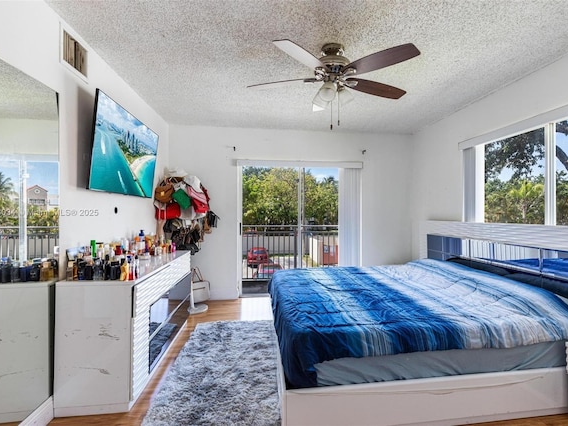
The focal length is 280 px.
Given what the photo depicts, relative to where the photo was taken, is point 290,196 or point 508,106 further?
point 290,196

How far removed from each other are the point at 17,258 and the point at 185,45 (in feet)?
5.76

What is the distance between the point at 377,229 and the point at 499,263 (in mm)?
1845

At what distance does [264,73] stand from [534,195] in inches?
104

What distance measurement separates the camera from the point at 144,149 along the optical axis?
2.82 metres

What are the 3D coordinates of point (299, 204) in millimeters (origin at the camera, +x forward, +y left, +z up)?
(4491, -257, 139)

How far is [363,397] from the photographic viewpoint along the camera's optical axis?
151cm

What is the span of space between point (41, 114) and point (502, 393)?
3219 millimetres

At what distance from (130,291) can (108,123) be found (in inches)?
51.3

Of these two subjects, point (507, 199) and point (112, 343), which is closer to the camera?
point (112, 343)

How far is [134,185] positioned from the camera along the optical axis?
2.67 meters

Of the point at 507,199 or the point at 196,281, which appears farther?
the point at 196,281

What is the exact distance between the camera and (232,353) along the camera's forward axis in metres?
2.45

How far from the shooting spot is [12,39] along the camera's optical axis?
4.89 ft

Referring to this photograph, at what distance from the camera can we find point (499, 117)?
2.72m

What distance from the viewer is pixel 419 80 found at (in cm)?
259

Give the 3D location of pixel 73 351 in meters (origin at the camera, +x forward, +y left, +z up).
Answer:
(1.75, 1.30, -0.86)

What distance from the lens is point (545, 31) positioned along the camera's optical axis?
1.84 meters

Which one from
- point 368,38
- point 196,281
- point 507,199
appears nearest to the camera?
point 368,38

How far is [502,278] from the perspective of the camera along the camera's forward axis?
2377 millimetres

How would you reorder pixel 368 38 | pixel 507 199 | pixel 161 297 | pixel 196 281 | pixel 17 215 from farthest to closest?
pixel 196 281, pixel 507 199, pixel 161 297, pixel 368 38, pixel 17 215

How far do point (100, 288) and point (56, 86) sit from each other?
132 centimetres

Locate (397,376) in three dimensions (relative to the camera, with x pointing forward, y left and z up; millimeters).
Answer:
(1557, -644, -925)
